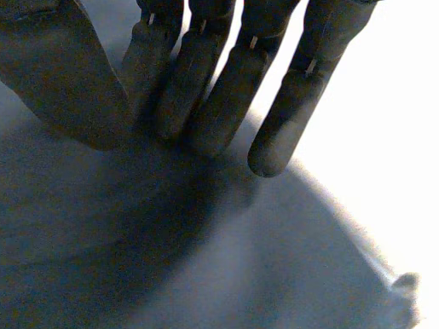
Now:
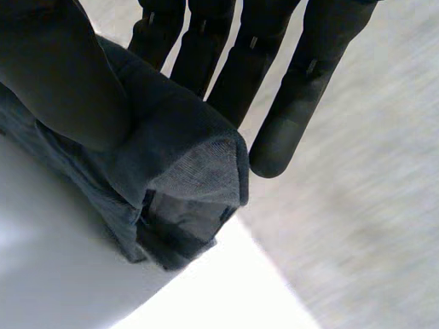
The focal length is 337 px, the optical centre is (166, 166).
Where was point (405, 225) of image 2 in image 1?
out of view
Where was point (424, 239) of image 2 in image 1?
out of view
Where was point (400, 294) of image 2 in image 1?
out of view
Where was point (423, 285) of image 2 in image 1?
out of view
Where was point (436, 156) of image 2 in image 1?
out of view
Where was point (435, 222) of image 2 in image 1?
out of view
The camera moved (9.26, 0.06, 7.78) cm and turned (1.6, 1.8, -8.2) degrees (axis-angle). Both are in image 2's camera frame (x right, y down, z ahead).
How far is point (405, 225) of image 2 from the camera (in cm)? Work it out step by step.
Same point in image 1: out of view, so can't triangulate
Depth by eye ≈ 47.7 cm
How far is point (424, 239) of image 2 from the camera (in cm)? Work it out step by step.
Same point in image 1: out of view, so can't triangulate
Depth by eye ≈ 46.7 cm
